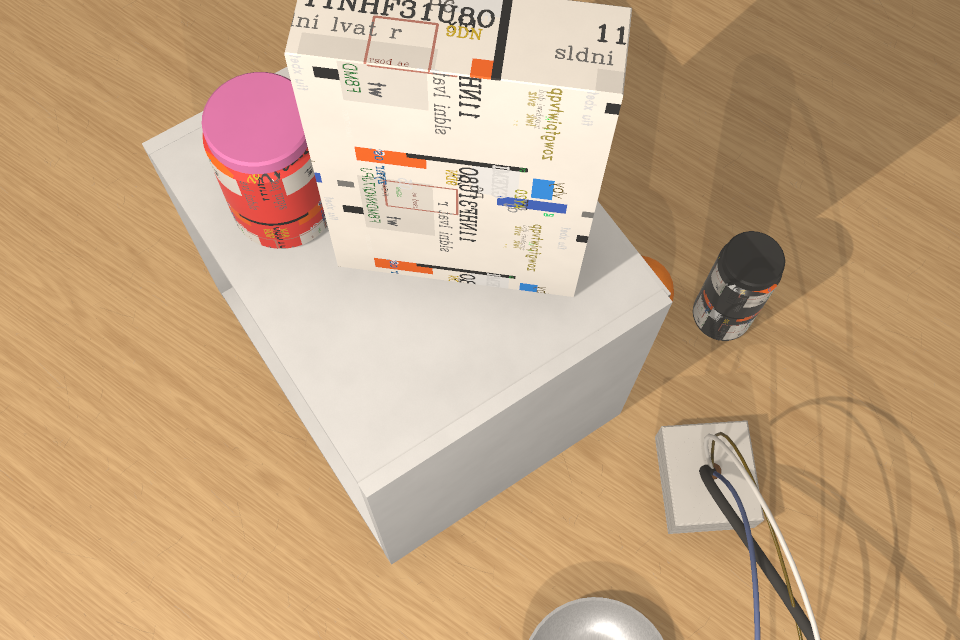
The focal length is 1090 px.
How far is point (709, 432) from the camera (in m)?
1.098
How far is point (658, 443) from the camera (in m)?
1.123
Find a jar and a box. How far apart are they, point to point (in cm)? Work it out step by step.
Jar: pixel (738, 285), depth ≈ 105.5 cm
Box: pixel (460, 132), depth ≈ 65.8 cm
Gap across the image ≈ 27.4 cm
Depth gap = 105.5 - 65.8 = 39.7 cm
Straight-line distance = √(gap across the image² + depth gap²) = √(27.4² + 39.7²) = 48.2 cm
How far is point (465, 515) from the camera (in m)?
1.106
